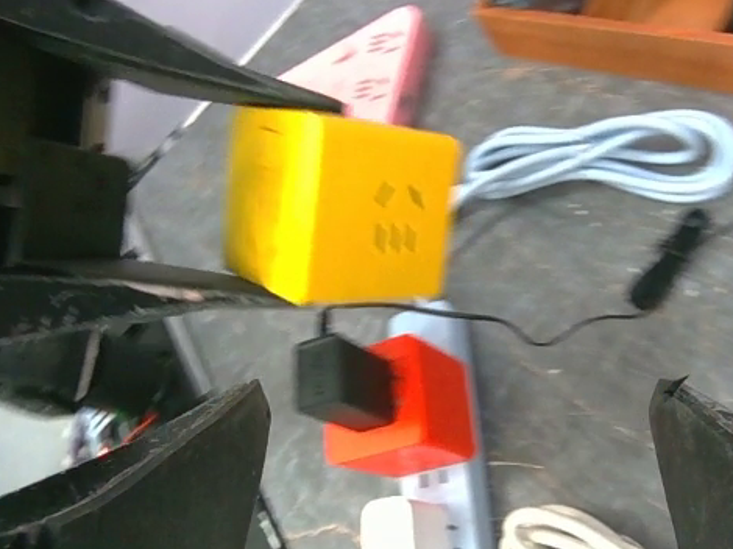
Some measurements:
Operator: Real-world size check: the white plug or the yellow cube at pixel (343, 181), which is smaller?
Robot: white plug
Operator: From the pink triangular socket block at pixel (365, 72), which vertical direction in the image leads to the yellow cube at pixel (343, 181)? Say up or down.
Robot: down
Operator: Vertically in the frame, which direction is the white plug from the red cube adapter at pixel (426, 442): down or up?
Robot: down
Operator: To be at the yellow cube at pixel (343, 181), must the white plug go farther from the camera or closer to it?
Robot: closer
